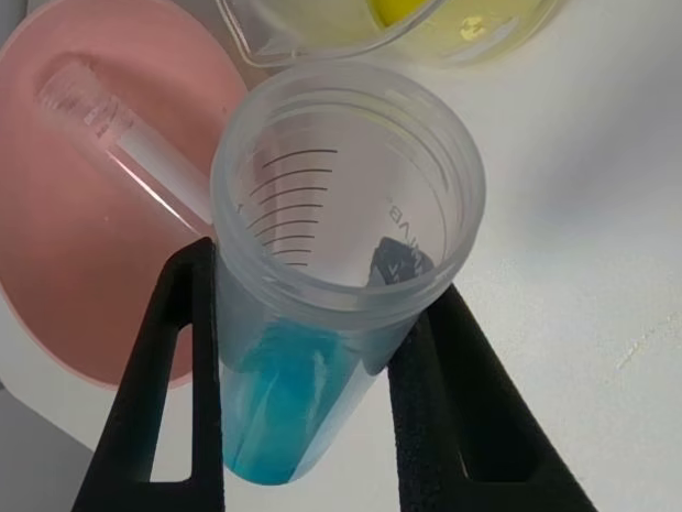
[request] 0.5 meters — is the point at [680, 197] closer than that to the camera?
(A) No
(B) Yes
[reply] B
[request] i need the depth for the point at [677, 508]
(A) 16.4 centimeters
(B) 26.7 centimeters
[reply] B
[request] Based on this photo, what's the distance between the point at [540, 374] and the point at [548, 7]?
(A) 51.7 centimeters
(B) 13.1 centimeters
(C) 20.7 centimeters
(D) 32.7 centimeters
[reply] B
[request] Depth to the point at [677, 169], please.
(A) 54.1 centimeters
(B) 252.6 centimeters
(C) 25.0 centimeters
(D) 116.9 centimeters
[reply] C
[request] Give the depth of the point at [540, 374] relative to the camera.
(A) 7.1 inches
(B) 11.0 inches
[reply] B
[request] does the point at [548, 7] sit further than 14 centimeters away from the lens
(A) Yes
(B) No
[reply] A
